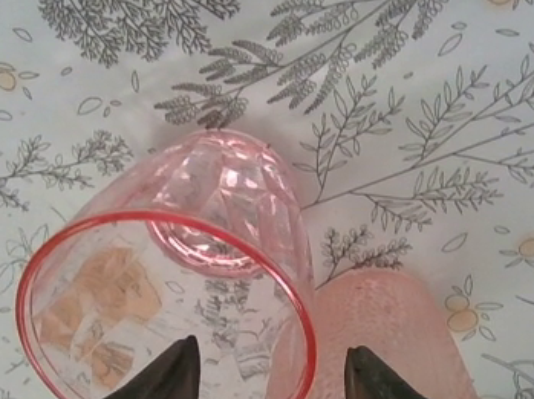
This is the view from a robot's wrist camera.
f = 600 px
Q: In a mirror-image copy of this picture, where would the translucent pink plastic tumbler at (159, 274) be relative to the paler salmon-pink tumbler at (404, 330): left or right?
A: right
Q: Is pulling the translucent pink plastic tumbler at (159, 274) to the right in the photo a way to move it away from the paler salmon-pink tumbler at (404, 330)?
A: no
